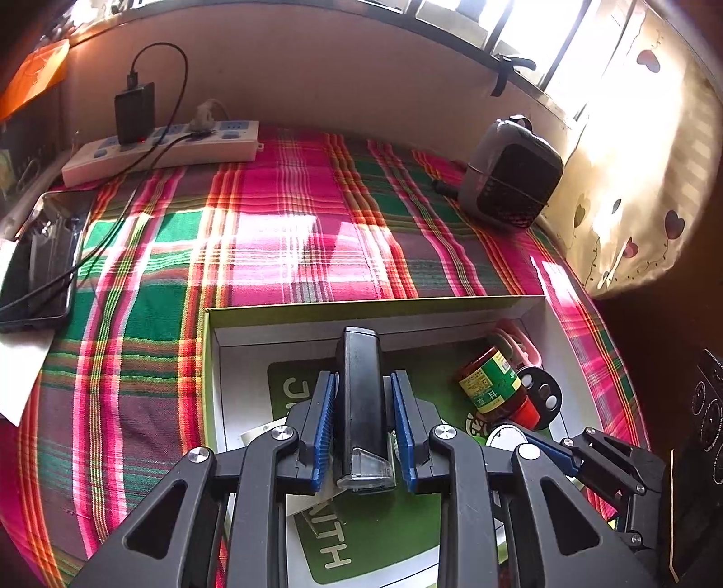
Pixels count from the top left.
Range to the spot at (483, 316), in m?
0.186m
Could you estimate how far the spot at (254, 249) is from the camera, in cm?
18.2cm
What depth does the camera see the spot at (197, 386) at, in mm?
121mm
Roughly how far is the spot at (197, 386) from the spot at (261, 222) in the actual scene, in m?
0.133m
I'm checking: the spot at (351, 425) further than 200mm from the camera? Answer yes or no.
no
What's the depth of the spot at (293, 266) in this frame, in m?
0.185m
